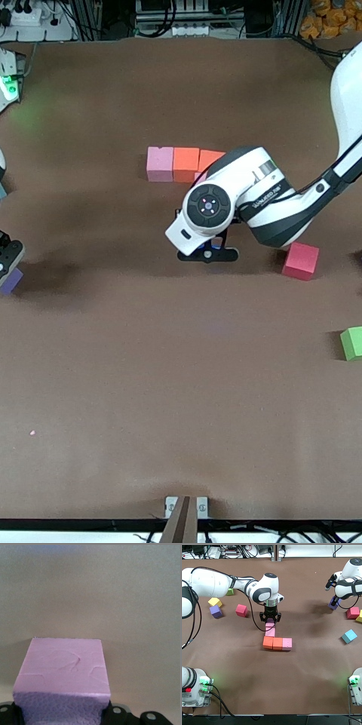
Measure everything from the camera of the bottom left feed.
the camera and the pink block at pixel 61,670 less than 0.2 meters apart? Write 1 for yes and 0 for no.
1
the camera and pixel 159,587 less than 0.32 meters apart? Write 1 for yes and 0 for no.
1
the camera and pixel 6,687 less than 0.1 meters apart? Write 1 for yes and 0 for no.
0
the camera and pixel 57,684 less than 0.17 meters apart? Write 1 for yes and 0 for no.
1
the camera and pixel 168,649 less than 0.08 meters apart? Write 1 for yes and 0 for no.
0
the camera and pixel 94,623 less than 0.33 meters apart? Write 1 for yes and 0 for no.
1
